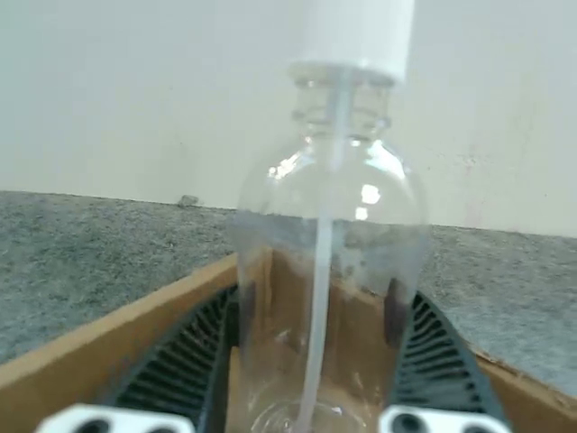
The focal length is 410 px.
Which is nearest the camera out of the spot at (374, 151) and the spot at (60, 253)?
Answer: The spot at (60, 253)
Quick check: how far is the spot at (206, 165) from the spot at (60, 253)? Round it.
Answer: 10 cm
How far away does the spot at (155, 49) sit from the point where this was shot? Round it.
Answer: 24 cm
